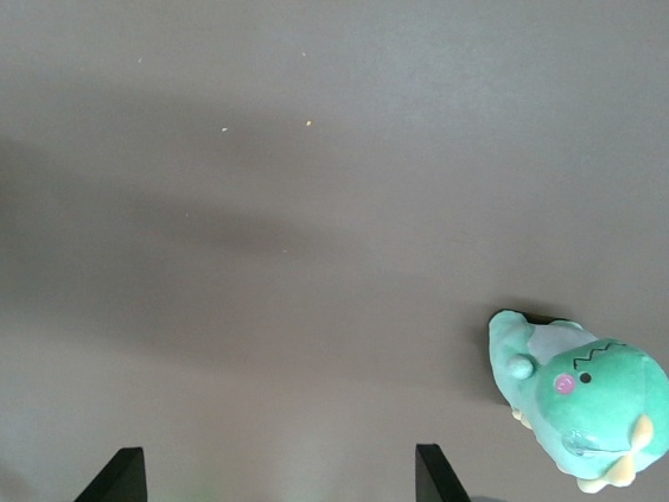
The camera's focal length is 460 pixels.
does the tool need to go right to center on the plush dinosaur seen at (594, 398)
Yes
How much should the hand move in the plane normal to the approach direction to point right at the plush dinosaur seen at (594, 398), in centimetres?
To center the plush dinosaur seen at (594, 398) on the tool axis, the gripper moves 23.9 centimetres right and 5.2 centimetres down.
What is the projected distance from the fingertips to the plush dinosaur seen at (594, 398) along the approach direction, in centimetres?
For the fingertips to be even with the plush dinosaur seen at (594, 398), the arm must advance 19.3 centimetres.
